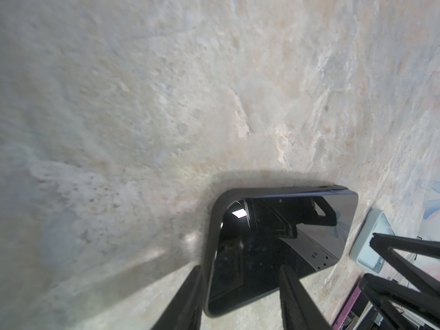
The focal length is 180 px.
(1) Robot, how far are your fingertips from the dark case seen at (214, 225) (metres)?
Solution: 0.027
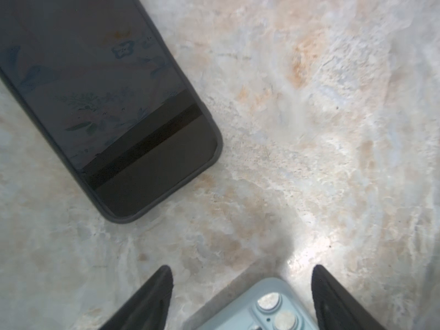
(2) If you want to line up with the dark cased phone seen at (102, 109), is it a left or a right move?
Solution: left
